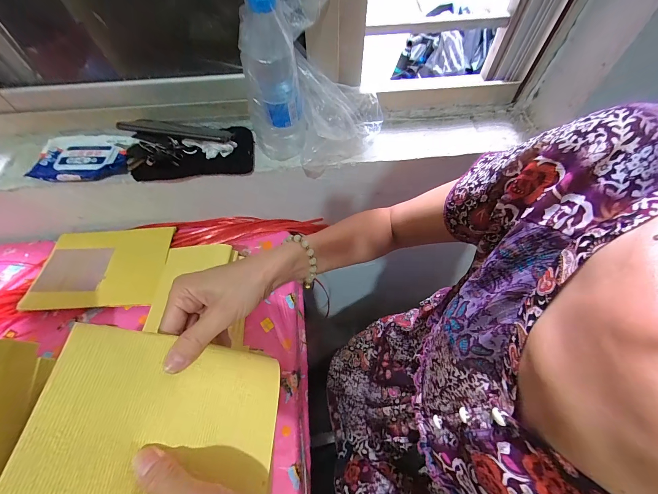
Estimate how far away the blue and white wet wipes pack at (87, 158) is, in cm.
49.5
